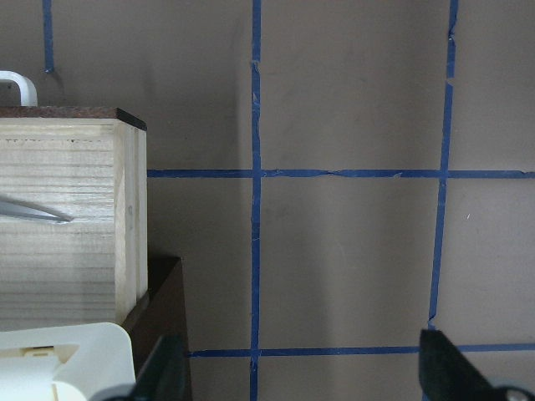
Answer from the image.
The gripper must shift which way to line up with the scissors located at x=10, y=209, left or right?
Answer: left
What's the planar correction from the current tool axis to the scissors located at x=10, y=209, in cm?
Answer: 25.4 centimeters to the left; 2.7 centimeters up
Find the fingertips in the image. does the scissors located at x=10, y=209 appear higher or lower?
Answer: higher
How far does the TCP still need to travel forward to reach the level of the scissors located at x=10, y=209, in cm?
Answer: 20.4 centimeters
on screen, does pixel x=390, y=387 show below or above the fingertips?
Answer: below
